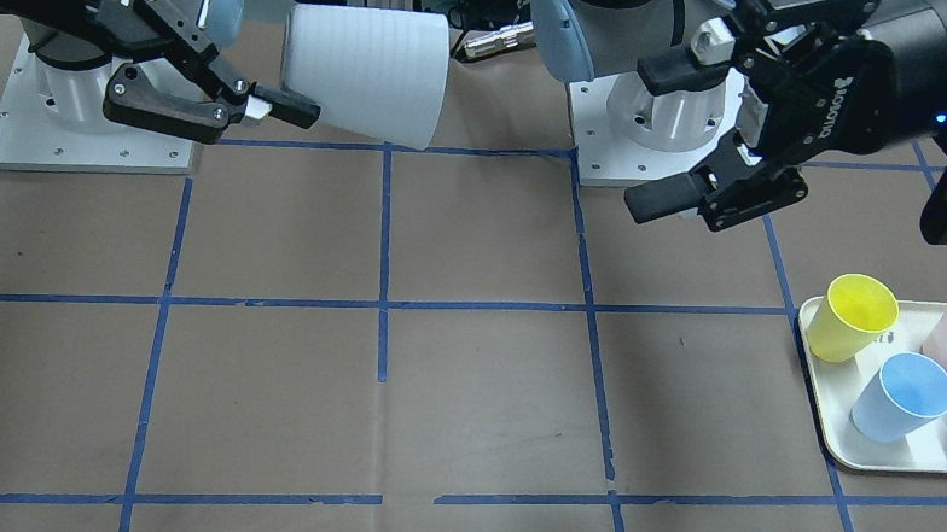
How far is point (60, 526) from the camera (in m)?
0.826
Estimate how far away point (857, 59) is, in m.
0.405
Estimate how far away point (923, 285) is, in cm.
102.2
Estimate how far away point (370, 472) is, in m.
0.864
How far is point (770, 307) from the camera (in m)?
0.993
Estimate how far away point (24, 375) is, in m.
0.903
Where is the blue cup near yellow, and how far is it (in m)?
(908, 389), 0.898 m
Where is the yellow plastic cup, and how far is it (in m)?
(854, 311), 0.946 m
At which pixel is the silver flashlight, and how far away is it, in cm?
(507, 36), 117.2 cm
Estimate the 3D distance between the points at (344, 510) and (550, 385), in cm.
26.5
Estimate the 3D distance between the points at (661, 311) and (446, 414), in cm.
28.9
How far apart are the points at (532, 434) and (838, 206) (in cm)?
53.3
